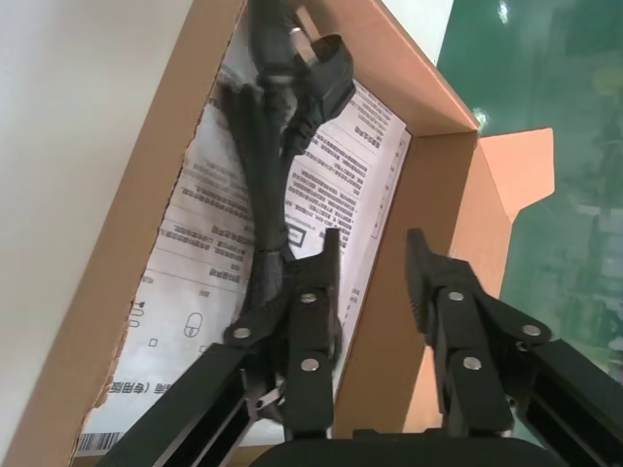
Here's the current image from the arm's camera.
The printed leaflet at pixel x=199, y=263 has a depth from the camera of 19.6 cm.
The camera's distance to the box at pixel x=147, y=234 comes out to 14.2 cm.
The segment joining the plug at pixel x=322, y=73 and the box at pixel x=147, y=234 has a length of 10.7 cm.
A straight line from the printed leaflet at pixel x=199, y=263 to the point at x=358, y=303 would be 11.8 cm long.
The direct distance between the point at x=384, y=385 and the point at x=116, y=45 works out to 22.1 cm.
Measured from the camera, the point at x=358, y=303 is 27.5 cm away.
